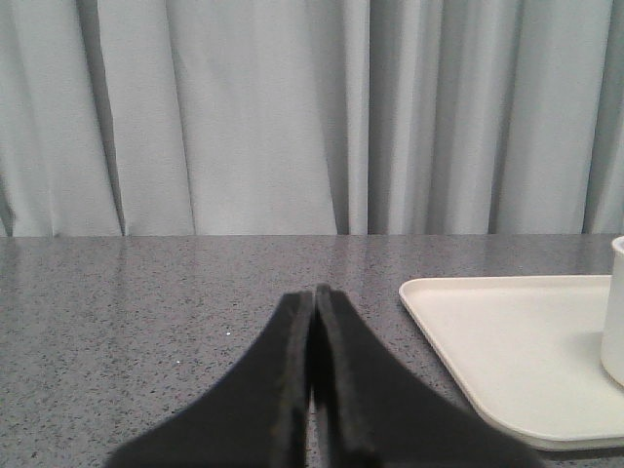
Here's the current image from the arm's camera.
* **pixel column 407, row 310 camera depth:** 41.8 centimeters
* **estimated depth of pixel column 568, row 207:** 67.9 centimeters
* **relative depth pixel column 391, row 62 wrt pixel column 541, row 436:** 38.6 centimeters
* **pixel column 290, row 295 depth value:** 11.8 centimeters
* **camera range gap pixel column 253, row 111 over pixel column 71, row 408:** 32.5 centimeters
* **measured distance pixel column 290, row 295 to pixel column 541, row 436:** 20.5 centimeters
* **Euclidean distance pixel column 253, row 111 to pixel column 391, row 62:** 19.5 centimeters
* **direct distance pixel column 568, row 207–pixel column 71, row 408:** 65.1 centimeters
